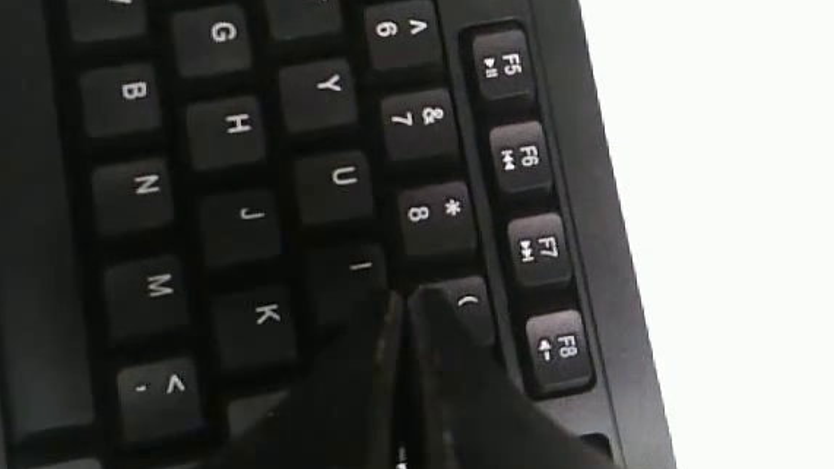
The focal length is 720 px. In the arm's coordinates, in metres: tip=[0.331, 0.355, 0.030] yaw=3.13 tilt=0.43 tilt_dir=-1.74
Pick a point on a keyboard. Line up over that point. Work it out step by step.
Keyboard: at (221, 32)
Spot straight below the gripper: (392, 358)
Gap right in the image: about -0.036 m
Gap up in the image: about 0.064 m
Image right, in the arm's axes = (cos(yaw), sin(yaw)) = (cos(3.13), sin(3.13)) = (-1.000, 0.012)
Image up, in the arm's axes = (-sin(yaw), cos(yaw)) = (-0.012, -1.000)
Move = gap right * image right + gap up * image up = -0.036 * (-1.000, 0.012) + 0.064 * (-0.012, -1.000) = (0.035, -0.064) m
Target = tip + move = (0.331, 0.355) + (0.035, -0.064) = (0.366, 0.291) m
Length of the move = sqrt(0.035^2 + (-0.064)^2) = 0.073 m
Lined up before moving (within 0.02 m)? 0.073 >= 0.02, so no
